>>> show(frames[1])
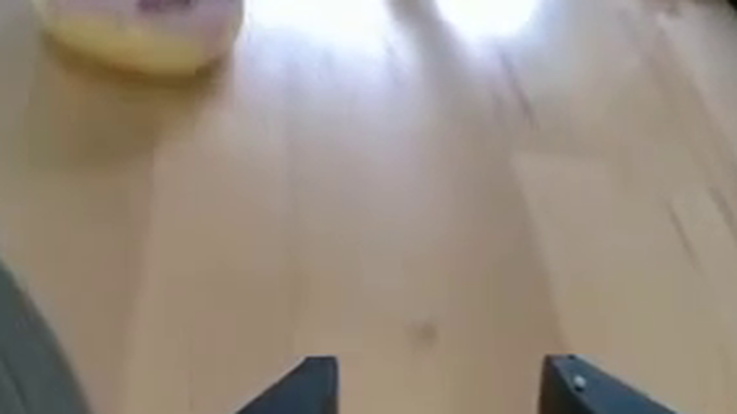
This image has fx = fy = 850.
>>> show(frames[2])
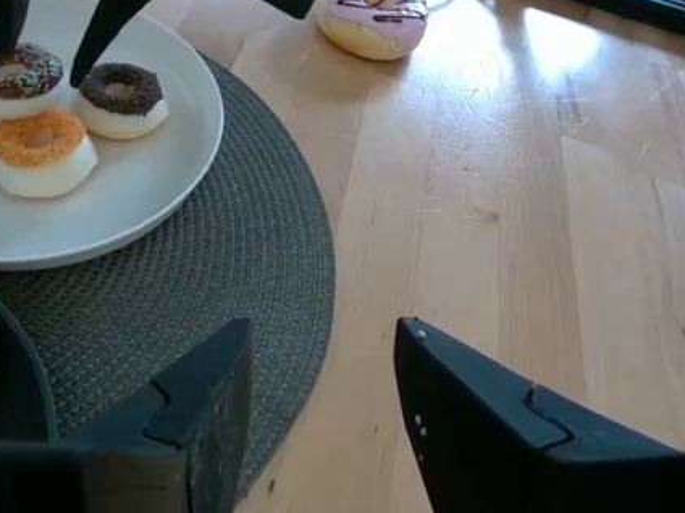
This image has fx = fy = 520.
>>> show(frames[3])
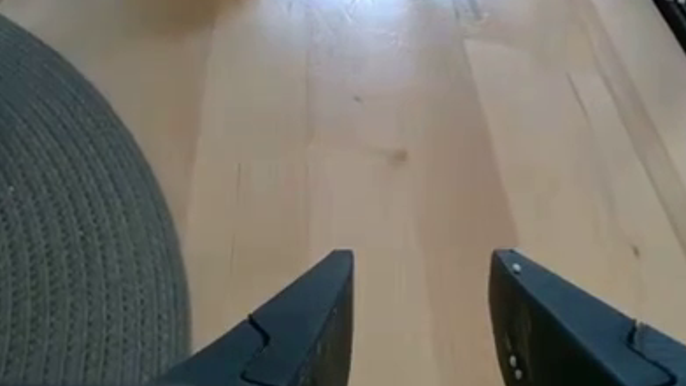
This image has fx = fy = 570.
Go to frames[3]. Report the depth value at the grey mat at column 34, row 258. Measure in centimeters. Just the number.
19

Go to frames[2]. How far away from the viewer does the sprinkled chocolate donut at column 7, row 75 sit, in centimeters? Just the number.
23

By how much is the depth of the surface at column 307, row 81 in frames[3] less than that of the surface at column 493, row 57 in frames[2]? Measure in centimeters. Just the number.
16

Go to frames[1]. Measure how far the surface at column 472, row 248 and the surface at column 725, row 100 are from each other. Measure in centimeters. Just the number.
22

